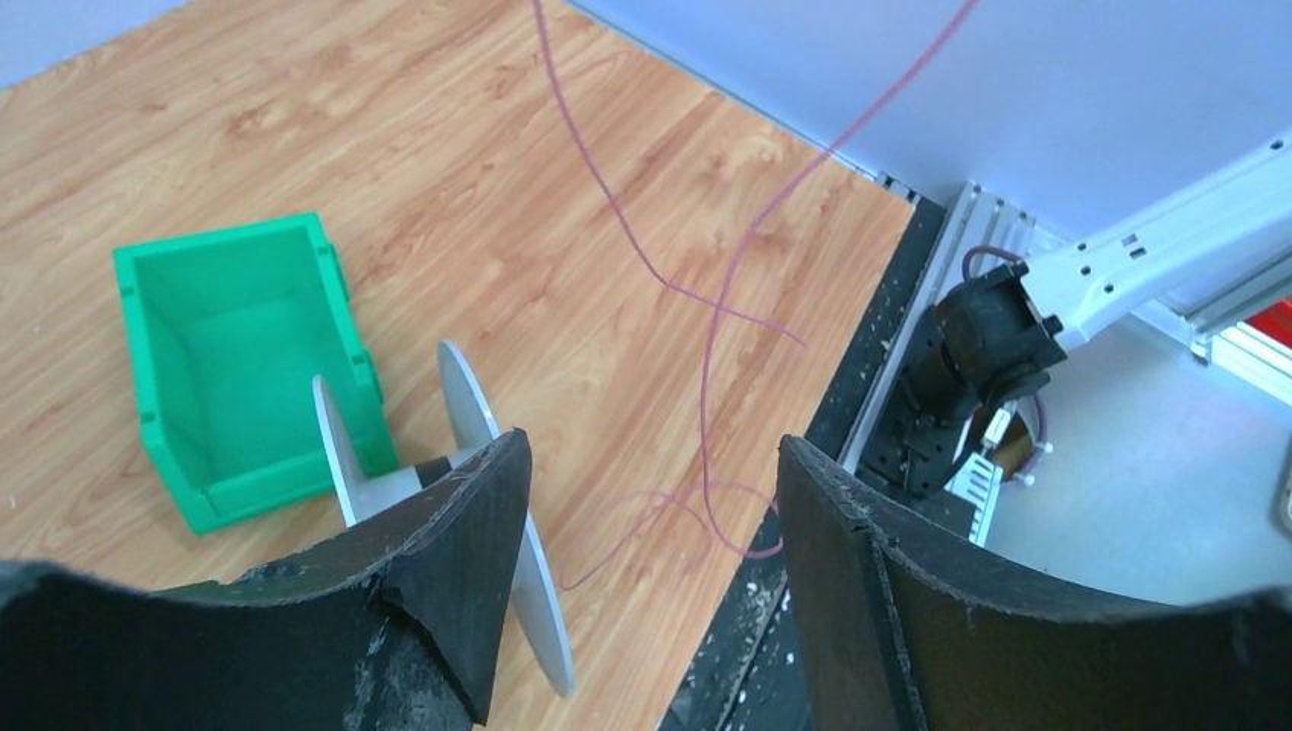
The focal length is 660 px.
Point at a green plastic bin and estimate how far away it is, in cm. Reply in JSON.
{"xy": [235, 296], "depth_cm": 47.0}
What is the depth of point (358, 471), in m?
0.323
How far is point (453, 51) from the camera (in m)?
0.674
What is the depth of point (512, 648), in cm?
42.1
